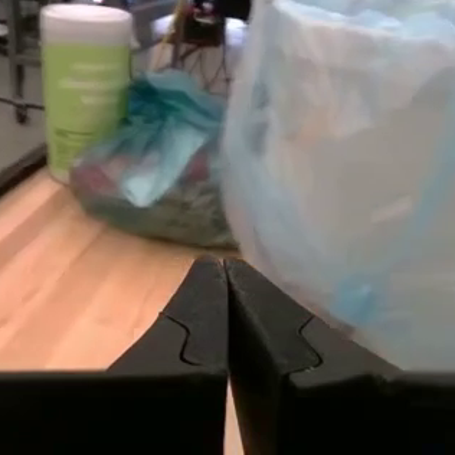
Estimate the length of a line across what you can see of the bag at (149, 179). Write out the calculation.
True span: about 19.5 cm
Edge pixels: (143, 77), (153, 236)
Span in the image = sqrt((153 - 143)^2 + (236 - 77)^2) = 159 px
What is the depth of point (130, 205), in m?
0.50
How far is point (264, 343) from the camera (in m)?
0.07
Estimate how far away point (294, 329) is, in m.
0.07
